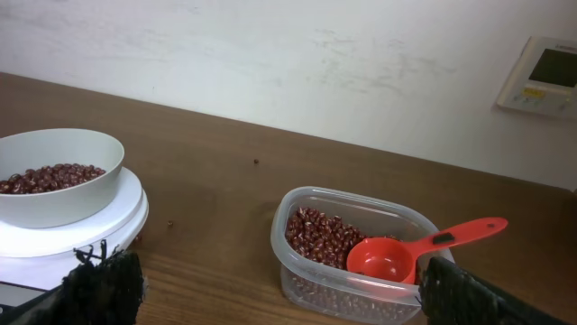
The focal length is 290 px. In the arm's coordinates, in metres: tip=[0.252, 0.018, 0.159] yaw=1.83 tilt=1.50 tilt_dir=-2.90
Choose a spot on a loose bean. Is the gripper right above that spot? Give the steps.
Loose bean: pixel (170, 223)
Going straight down, the gripper lands: below the picture
Offset right in the picture ≈ -0.108 m
Offset up in the picture ≈ 0.190 m
Picture right, in the arm's axes = (cos(yaw), sin(yaw)) = (cos(1.83), sin(1.83)) = (-0.256, 0.967)
Picture up, in the arm's axes = (-sin(yaw), cos(yaw)) = (-0.967, -0.256)
Move = offset right × picture right + offset up × picture up = -0.108 × (-0.256, 0.967) + 0.190 × (-0.967, -0.256) = (-0.156, -0.153) m
Goal = tip + move = (0.252, 0.018) + (-0.156, -0.153) = (0.096, -0.135) m
Distance to move = √((-0.156)² + (-0.153)²) = 0.219 m
Lined up (within 0.02 m)? 0.219 ≥ 0.02, so no
